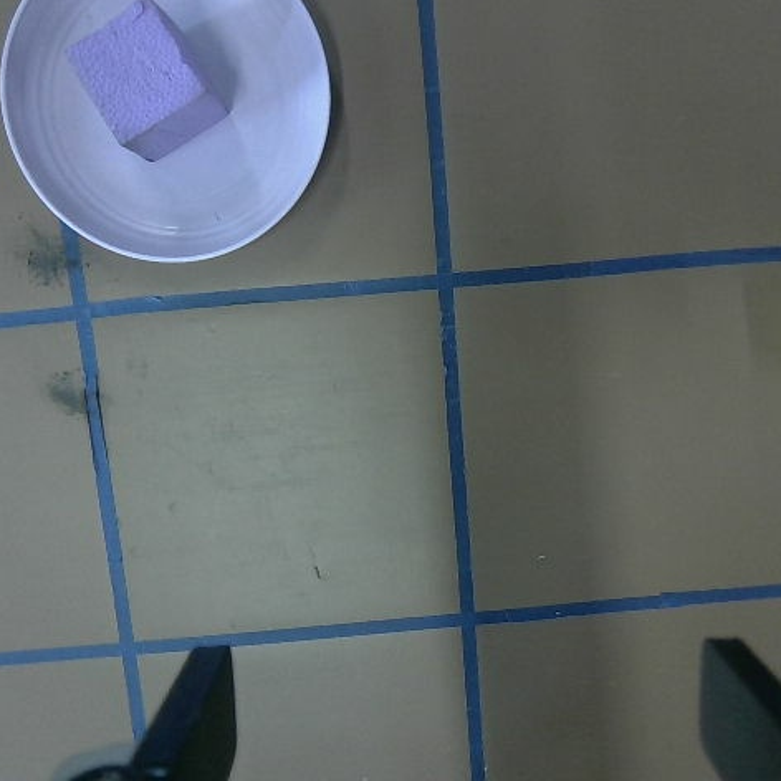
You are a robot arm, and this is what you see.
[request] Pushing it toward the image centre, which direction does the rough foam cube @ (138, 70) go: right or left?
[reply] right
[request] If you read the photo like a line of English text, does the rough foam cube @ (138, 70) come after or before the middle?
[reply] before
